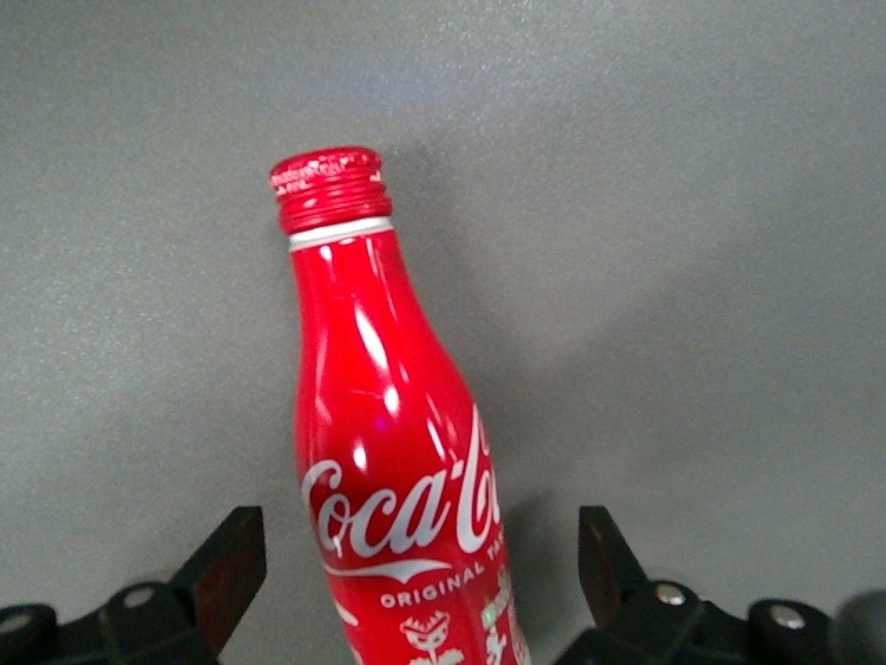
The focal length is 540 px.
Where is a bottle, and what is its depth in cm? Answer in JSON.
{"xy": [402, 499], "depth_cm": 12.2}
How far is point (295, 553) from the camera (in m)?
0.178
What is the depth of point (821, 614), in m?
0.088
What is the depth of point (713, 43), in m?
0.162
